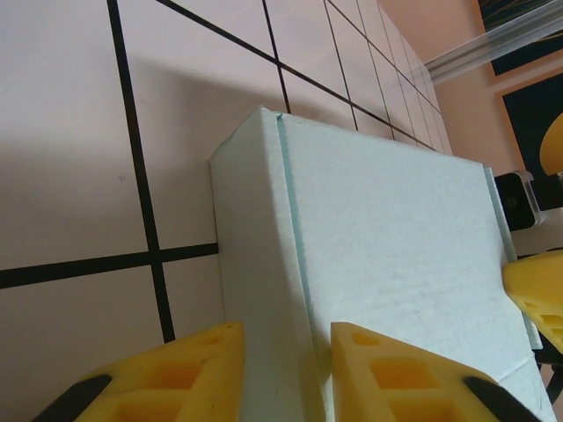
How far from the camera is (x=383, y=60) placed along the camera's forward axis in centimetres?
41.2

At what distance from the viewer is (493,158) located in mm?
700

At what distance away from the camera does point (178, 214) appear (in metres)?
0.117

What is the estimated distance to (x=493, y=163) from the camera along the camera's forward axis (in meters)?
0.700

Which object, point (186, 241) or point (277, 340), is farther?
point (186, 241)

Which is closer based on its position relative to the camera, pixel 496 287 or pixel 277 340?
pixel 277 340

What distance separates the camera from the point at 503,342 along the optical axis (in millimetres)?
150

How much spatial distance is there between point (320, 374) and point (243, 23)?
170 millimetres

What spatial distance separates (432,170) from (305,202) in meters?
0.081

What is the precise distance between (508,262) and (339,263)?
0.126 metres

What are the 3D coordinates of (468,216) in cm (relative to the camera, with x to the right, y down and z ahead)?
(9.0, 0.2, 16.5)

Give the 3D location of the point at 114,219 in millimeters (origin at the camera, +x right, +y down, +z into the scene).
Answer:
(-47, 2, 99)

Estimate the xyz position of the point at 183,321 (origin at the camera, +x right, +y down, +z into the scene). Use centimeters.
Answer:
(-3.0, 3.4, 10.9)

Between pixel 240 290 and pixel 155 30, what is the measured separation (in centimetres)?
10.1

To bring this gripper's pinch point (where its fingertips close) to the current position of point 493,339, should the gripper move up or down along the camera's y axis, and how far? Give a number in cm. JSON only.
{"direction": "down", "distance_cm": 2.0}

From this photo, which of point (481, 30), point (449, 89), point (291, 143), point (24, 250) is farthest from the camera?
point (449, 89)

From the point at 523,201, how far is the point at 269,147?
0.715 ft

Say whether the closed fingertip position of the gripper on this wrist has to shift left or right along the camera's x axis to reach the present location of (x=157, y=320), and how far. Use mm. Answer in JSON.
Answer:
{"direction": "left", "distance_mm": 37}

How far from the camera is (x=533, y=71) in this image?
26.15 inches

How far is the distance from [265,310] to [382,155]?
0.077m

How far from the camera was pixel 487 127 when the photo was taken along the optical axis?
706 mm

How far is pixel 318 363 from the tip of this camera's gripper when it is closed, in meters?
0.011

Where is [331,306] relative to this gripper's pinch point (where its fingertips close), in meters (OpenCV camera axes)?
(0.013, -0.007, 0.006)

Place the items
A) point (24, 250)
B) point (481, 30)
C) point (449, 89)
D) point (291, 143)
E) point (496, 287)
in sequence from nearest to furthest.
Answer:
1. point (24, 250)
2. point (291, 143)
3. point (496, 287)
4. point (481, 30)
5. point (449, 89)

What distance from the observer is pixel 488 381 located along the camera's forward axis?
63mm

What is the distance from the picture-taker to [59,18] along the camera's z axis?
0.329 feet

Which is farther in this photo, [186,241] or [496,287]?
[496,287]
